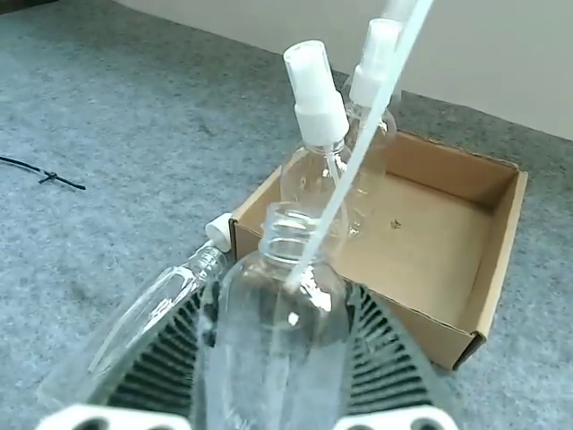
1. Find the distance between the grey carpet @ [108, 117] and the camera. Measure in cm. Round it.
39 centimetres
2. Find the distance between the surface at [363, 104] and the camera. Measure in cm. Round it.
22 centimetres
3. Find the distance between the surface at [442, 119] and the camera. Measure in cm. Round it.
42 centimetres
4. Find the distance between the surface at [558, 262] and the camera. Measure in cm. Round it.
29 centimetres
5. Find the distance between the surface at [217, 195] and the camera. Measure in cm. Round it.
32 centimetres
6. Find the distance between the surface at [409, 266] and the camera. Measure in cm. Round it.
27 centimetres
